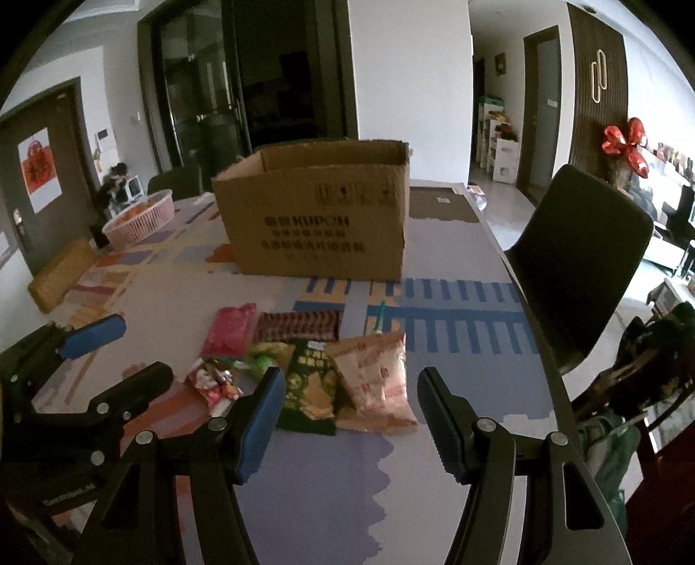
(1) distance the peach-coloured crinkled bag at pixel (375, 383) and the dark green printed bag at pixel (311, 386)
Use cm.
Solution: 5.9 cm
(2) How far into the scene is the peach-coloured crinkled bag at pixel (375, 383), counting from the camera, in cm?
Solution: 19.1 cm
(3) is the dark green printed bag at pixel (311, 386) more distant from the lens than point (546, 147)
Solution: nope
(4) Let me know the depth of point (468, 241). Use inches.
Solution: 15.9 in
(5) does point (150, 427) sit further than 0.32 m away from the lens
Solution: nope
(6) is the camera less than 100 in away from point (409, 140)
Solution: yep
